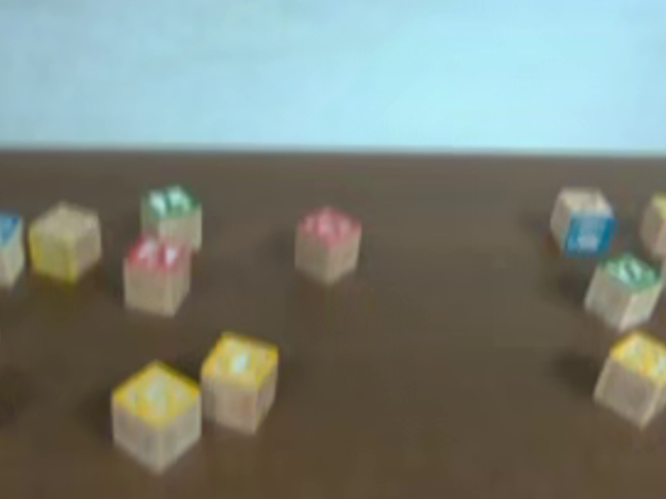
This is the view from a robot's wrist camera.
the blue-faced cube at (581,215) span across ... 1.6 inches
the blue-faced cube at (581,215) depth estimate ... 21.9 inches
